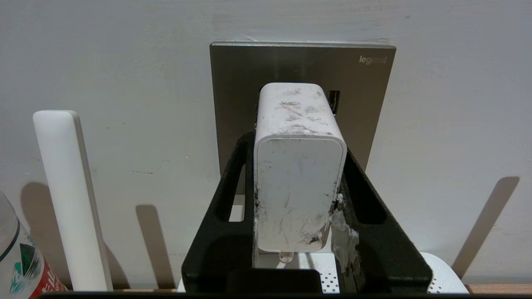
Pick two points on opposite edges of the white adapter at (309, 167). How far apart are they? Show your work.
Real size ≈ 2.9 cm
Edge pixels: (254, 166), (342, 169)
Size in pixels = √((342 − 254)² + (169 − 166)²) = 88 px
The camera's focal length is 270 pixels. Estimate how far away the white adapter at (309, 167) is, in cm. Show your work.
Depth = focal length × real size ÷ size in pixels = 270 × 2.9 ÷ 88 = 8.9 cm
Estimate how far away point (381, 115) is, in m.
0.155
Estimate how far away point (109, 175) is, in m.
0.167
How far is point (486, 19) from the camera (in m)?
0.134
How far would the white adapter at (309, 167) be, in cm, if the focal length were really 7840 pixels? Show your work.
Depth = focal length × real size ÷ size in pixels = 7840 × 2.9 ÷ 88 = 258.4 cm
